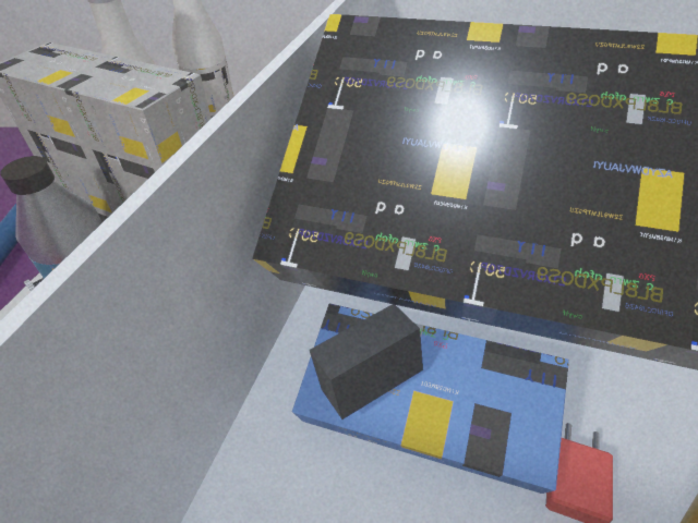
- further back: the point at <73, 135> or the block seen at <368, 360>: point at <73, 135>
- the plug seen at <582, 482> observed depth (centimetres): 32
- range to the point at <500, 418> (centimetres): 33
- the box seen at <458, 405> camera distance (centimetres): 33
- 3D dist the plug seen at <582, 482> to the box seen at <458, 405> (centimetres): 9
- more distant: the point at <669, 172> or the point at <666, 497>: point at <666, 497>
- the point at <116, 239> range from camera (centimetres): 21
